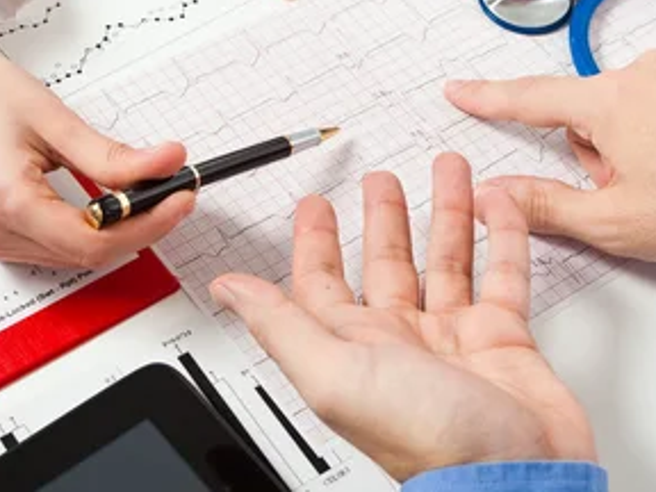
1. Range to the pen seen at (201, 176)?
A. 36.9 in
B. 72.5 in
A
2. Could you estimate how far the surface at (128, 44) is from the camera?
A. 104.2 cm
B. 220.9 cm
A
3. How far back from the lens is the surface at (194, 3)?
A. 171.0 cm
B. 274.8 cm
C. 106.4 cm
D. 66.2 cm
C
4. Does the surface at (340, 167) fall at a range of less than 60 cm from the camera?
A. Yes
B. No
B
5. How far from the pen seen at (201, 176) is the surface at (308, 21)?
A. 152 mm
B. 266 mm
A
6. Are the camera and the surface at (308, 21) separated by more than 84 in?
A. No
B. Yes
A
